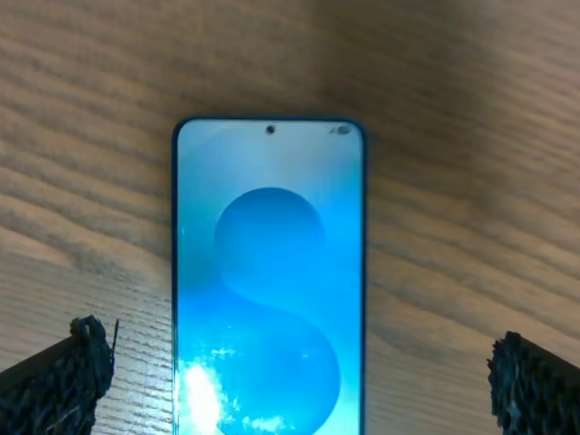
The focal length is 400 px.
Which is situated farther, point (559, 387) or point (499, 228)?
point (499, 228)

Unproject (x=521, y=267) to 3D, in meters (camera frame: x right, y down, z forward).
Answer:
(0.100, 0.022, 0.170)

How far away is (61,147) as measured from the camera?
6.30 inches

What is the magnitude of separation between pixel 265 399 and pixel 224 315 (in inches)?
1.44

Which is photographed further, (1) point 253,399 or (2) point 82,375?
(1) point 253,399

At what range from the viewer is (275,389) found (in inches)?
6.16

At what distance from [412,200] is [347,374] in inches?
2.96

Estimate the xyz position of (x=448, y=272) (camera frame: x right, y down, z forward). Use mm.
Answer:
(68, 23, 169)

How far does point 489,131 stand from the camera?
0.553 feet

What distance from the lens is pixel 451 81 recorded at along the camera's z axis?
6.58 inches

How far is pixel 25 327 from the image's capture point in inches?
6.33

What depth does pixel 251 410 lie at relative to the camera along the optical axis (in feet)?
0.51

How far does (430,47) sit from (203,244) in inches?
4.85

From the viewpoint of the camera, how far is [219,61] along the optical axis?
16.2 centimetres

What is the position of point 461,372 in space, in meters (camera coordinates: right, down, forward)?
(0.074, 0.066, 0.170)

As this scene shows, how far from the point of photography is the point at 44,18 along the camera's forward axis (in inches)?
6.25

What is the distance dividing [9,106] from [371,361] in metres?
0.18

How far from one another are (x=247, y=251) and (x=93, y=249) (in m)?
0.06

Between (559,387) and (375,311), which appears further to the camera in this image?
(375,311)

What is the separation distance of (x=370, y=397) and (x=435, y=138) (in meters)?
0.11

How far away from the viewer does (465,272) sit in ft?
0.56
